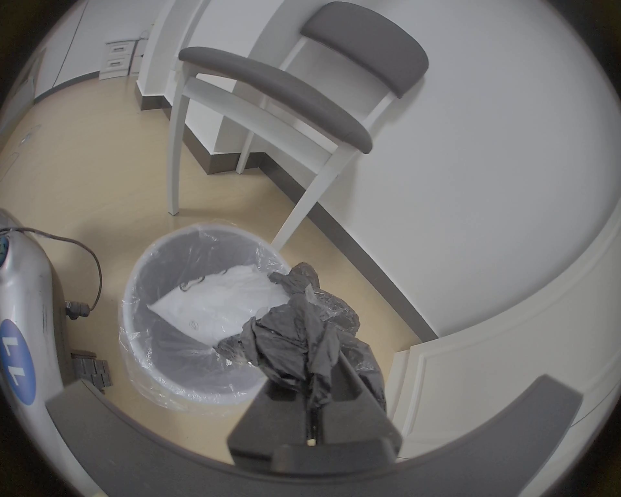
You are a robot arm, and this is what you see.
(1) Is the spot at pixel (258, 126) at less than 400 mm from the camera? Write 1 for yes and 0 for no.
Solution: 1
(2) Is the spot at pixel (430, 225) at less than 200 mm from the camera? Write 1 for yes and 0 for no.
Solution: 0
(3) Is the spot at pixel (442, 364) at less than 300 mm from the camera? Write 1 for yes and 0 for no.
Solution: 0
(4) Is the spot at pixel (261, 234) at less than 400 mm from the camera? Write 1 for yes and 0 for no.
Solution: 0
